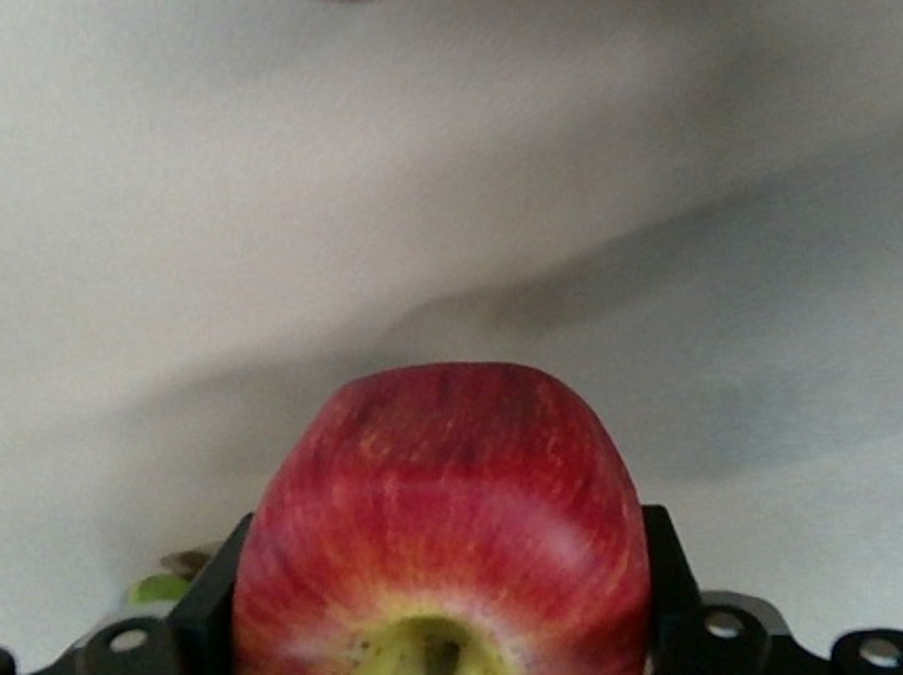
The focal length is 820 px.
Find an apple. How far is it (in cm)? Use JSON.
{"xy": [447, 568], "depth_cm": 11.6}
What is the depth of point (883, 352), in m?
0.179
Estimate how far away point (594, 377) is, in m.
0.185
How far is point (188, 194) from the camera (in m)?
0.166
